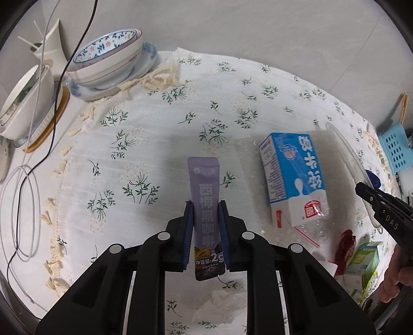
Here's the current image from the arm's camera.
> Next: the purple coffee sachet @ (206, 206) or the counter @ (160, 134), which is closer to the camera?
The purple coffee sachet
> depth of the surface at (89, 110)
20.2 centimetres
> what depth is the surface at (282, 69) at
28.5 centimetres
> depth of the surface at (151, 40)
25.1 centimetres
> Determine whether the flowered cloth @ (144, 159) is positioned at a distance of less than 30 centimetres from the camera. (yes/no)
Yes
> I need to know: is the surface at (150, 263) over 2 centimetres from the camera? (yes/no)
Yes
